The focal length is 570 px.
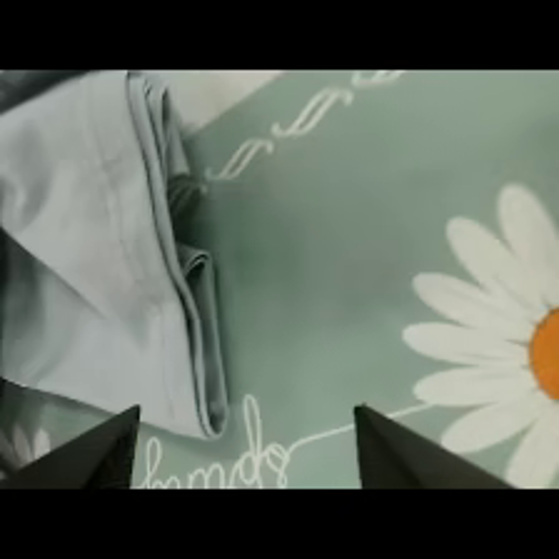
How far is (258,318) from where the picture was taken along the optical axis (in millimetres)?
253

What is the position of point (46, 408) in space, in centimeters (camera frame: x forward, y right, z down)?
(33.9, -11.7, 5.8)

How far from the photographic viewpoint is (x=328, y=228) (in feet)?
0.738

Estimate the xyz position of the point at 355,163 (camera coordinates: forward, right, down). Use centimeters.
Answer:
(21.4, 4.2, -5.5)

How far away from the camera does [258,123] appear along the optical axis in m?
0.230

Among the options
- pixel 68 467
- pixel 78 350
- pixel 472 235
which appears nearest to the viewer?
pixel 68 467

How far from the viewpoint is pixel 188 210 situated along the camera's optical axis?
25.6cm

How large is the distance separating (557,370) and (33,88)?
0.847 ft

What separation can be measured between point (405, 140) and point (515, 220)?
0.046 meters

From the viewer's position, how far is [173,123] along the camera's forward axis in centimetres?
24.4

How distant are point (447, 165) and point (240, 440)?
15.2 cm

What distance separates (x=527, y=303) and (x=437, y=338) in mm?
33

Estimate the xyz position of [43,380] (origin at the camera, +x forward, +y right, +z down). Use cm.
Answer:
(33.1, -11.5, 4.1)

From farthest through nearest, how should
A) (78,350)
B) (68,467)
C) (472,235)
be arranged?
(78,350) → (472,235) → (68,467)

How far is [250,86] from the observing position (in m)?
0.227

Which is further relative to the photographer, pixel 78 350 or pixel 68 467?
pixel 78 350

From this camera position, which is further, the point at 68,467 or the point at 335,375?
the point at 335,375

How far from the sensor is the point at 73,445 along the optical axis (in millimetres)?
157

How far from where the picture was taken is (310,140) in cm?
22.1

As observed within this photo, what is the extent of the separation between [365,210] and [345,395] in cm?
7.7

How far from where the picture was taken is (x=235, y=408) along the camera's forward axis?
26.9cm

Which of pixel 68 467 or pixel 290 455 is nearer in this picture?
pixel 68 467

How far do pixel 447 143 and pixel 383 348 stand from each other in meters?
0.079
